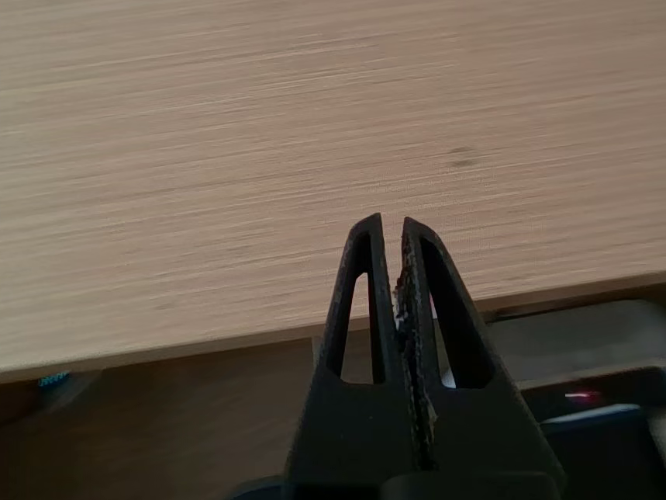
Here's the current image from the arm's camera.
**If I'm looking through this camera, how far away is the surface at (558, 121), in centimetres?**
23.2 cm.

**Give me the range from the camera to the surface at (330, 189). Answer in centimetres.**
22.6 cm.

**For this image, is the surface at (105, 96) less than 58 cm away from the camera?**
Yes.

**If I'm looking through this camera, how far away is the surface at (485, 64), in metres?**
0.243 m.

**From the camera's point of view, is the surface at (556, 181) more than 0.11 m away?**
Yes.

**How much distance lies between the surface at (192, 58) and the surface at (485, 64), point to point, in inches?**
5.6 in.

